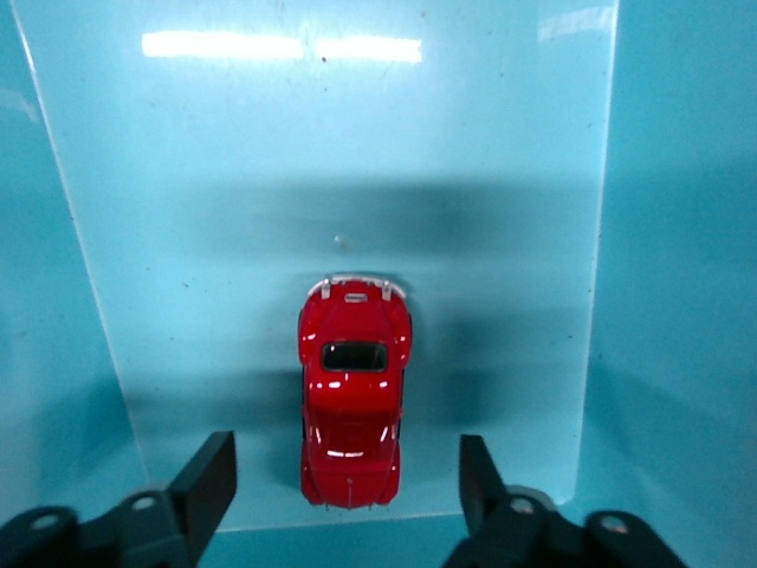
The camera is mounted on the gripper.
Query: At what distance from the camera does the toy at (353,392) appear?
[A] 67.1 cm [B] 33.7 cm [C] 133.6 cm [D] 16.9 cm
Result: D
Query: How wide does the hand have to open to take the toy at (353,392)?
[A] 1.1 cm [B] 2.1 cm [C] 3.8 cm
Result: C
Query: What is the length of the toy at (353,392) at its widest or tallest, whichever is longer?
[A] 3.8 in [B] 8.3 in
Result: A
